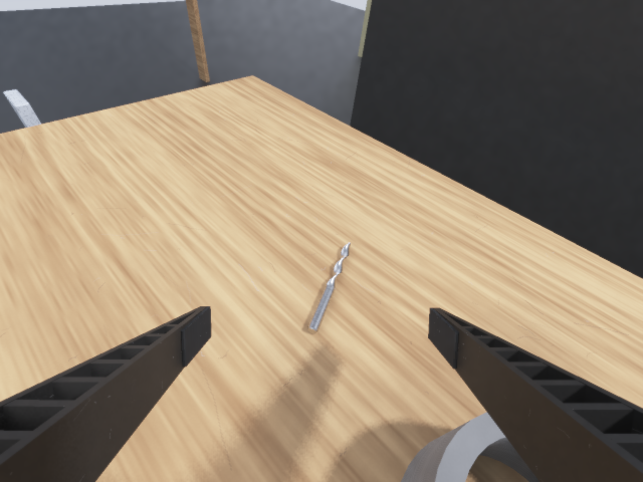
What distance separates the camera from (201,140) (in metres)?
0.342

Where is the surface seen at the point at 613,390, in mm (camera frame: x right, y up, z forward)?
(184, -94, 192)

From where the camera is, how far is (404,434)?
0.536 feet

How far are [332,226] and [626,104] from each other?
0.485 m

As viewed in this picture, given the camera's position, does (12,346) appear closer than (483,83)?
Yes

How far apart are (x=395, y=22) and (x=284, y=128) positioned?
39.8cm

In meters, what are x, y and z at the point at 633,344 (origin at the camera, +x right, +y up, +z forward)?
(0.222, -0.074, 0.216)

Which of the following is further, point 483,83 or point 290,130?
point 483,83

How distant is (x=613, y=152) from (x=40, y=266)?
27.70 inches

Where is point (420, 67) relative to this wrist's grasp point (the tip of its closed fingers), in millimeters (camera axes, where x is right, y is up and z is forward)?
(195, 379, 450)

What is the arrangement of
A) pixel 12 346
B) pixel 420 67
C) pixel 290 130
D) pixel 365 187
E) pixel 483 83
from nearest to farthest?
pixel 12 346 < pixel 365 187 < pixel 290 130 < pixel 483 83 < pixel 420 67

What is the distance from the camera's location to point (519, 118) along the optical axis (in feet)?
1.718

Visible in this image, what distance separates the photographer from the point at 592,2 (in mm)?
404

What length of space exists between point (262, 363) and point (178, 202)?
0.545ft

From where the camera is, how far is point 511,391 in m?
0.085

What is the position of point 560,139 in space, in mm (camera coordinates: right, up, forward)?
(392, 168, 499)

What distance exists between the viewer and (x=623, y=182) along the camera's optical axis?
47.1 centimetres

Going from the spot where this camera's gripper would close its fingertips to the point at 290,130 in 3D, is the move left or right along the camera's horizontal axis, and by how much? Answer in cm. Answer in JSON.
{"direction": "left", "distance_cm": 3.7}

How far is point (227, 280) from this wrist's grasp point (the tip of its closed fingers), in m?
0.099

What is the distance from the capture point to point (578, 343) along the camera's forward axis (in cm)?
21.2

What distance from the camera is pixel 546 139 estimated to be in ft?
1.679

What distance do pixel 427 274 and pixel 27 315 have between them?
0.890ft

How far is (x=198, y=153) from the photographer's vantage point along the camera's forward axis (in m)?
0.324

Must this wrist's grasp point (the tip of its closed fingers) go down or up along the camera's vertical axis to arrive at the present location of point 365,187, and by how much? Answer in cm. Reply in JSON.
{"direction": "up", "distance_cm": 9.4}

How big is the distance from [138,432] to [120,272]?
108 millimetres

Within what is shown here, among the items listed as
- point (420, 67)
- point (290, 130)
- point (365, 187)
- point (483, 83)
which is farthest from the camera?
point (420, 67)
